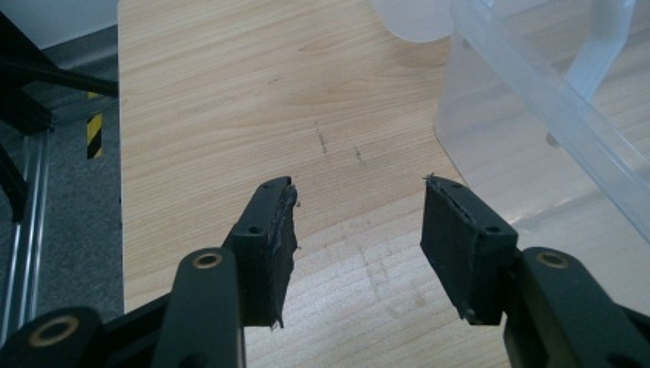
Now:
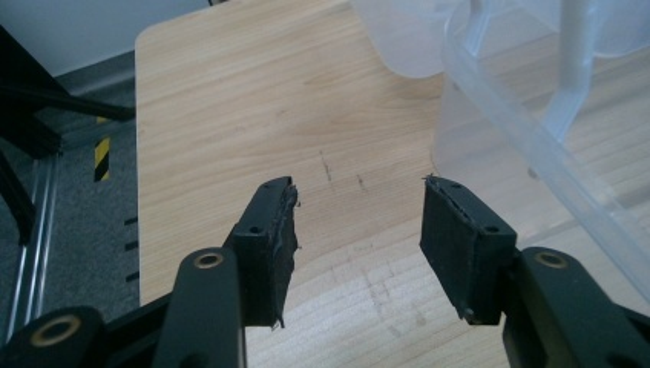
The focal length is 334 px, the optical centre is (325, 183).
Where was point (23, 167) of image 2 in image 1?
[14, 144]
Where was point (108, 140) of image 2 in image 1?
[100, 116]
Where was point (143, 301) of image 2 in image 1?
[128, 280]
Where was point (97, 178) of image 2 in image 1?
[90, 155]
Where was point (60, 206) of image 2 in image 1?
[53, 183]
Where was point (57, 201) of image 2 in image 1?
[50, 178]
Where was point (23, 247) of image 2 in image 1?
[17, 225]
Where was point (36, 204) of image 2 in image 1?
[28, 182]
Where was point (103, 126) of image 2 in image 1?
[95, 102]
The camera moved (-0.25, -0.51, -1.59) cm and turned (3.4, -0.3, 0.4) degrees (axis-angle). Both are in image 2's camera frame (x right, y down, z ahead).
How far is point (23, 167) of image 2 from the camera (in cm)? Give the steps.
Same point in image 1: (14, 144)
Lens distortion: small
Without the rotation = (14, 144) rotated by (-3.4, 0.3, -0.4) degrees = (19, 166)
Shift in x = 19 − 23 = -4 px, too small to triangulate
Estimated depth ≈ 115.5 cm
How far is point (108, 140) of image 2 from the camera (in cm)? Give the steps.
Same point in image 1: (100, 116)
Lens distortion: small
Without the rotation = (100, 116) rotated by (-3.4, 0.3, -0.4) degrees = (104, 138)
Shift in x = 104 − 108 = -4 px, too small to triangulate
Estimated depth ≈ 117.4 cm
